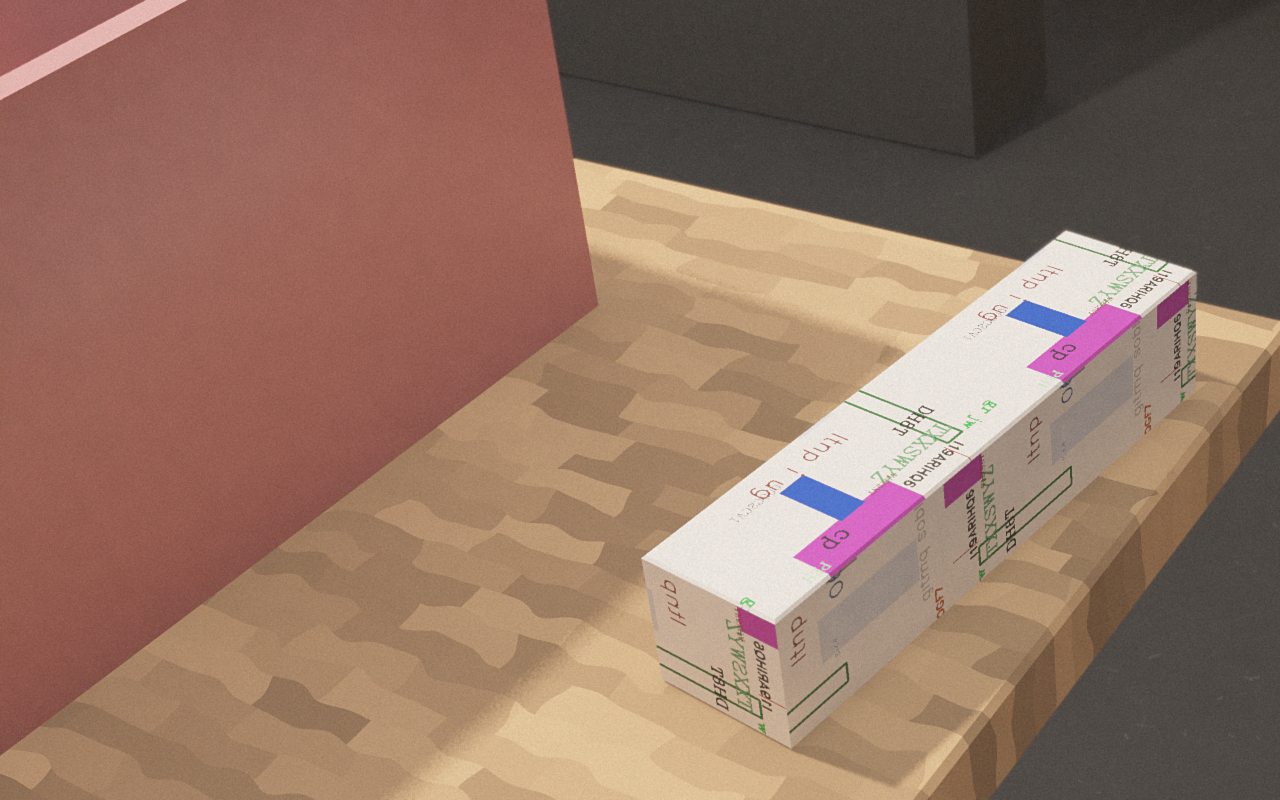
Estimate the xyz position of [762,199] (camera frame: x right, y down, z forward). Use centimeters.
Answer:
(12.1, -19.8, 217.3)

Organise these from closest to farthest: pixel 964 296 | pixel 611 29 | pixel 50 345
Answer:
pixel 50 345, pixel 964 296, pixel 611 29

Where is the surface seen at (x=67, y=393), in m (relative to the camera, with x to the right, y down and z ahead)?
(-0.152, -0.002, 0.582)

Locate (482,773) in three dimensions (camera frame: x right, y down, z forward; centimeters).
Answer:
(-4.1, 9.7, 56.8)

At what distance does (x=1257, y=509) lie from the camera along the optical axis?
1681 millimetres

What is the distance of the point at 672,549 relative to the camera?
1.850 ft

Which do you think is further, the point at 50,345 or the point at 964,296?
the point at 964,296

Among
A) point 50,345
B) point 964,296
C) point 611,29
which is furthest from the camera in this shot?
point 611,29

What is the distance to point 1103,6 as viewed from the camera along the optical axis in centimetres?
242.1

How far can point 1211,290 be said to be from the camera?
1.934 metres

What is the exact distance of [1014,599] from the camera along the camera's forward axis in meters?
0.596

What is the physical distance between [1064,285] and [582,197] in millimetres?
228

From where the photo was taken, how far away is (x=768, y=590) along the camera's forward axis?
1.789 feet

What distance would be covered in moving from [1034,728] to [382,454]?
0.221m

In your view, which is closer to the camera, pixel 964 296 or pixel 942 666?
pixel 942 666

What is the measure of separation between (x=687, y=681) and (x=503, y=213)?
187 mm

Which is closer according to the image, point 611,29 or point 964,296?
point 964,296

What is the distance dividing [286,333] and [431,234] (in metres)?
0.061

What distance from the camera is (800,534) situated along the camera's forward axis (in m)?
0.562

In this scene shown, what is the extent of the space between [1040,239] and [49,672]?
1.550 meters

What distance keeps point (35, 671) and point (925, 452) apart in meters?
0.249

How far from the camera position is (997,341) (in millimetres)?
621

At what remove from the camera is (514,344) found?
28.32 inches
